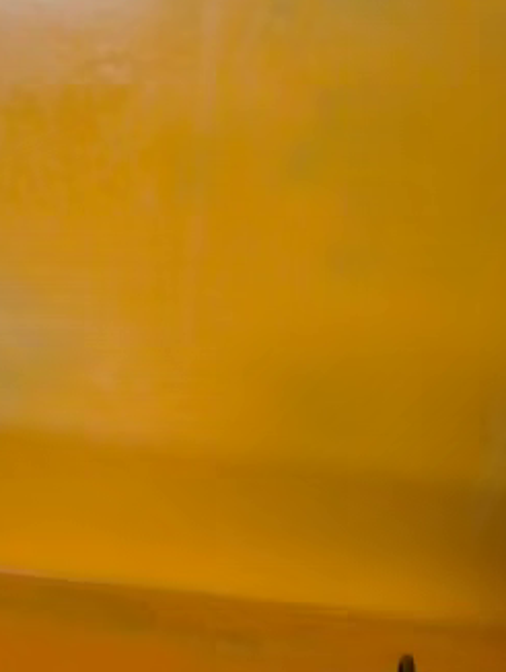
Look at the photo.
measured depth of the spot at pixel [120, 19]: 18cm
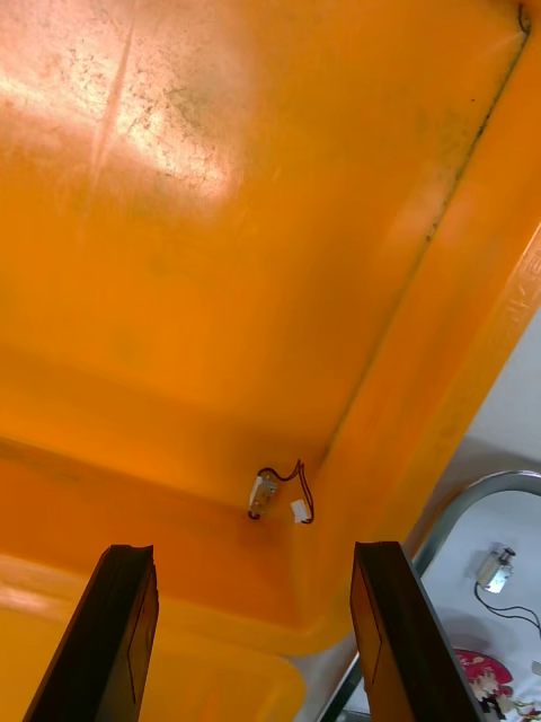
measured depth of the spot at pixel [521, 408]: 24cm
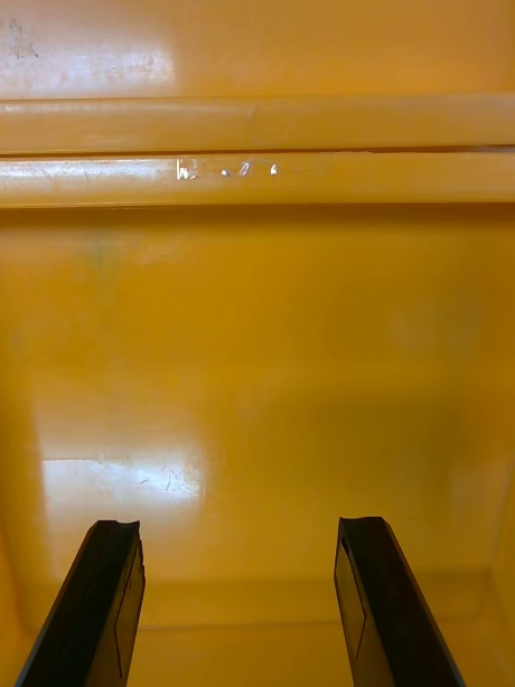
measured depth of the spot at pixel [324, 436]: 24cm
